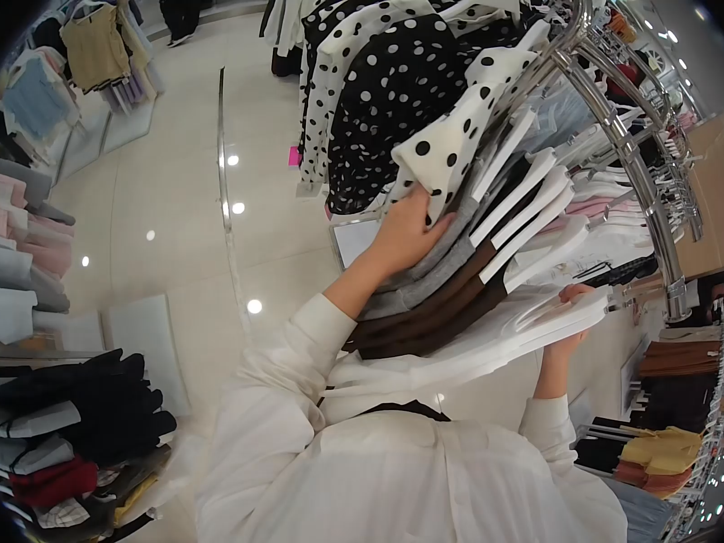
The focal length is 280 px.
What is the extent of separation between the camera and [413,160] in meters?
0.25

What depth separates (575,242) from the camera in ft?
0.73

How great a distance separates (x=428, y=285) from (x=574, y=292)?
210 millimetres

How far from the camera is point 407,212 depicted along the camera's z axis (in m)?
0.29

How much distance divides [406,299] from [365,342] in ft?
0.39

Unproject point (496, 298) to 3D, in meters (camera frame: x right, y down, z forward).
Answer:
(0.139, 0.027, 0.263)

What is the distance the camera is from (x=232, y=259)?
132.3 centimetres

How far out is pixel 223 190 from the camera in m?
1.39

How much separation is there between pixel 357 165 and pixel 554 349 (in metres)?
0.47

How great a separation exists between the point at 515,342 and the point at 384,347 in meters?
0.17

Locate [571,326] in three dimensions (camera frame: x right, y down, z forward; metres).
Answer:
(0.204, 0.052, 0.210)

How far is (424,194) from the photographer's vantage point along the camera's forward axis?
0.29 meters

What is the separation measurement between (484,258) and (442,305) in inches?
2.65

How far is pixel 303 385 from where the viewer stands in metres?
0.32

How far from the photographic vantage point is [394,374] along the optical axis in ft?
0.75

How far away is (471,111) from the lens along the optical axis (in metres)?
0.22

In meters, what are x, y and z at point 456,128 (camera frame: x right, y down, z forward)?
(0.087, -0.136, 0.226)
